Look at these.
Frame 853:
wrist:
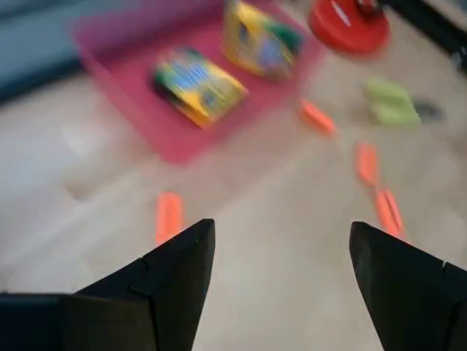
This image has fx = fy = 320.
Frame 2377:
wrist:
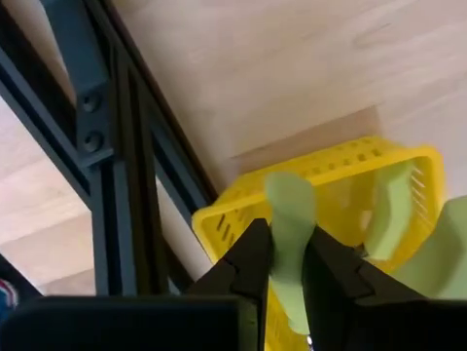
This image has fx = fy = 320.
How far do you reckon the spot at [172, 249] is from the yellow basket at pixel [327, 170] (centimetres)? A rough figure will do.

15 centimeters

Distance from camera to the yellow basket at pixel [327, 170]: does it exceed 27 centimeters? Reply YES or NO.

NO

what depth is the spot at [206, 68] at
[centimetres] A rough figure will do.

18 centimeters

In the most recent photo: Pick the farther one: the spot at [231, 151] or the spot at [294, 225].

the spot at [231, 151]

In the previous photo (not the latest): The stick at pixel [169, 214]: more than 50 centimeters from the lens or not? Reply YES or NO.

NO

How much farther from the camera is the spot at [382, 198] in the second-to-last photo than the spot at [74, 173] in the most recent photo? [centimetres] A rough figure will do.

20 centimeters

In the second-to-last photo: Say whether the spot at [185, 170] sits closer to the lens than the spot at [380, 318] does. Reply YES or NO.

NO

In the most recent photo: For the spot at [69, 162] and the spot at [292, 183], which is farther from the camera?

the spot at [69, 162]

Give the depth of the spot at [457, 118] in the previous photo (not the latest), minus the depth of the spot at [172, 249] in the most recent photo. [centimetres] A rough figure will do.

26 centimeters

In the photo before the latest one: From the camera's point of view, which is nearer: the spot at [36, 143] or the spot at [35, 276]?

the spot at [35, 276]

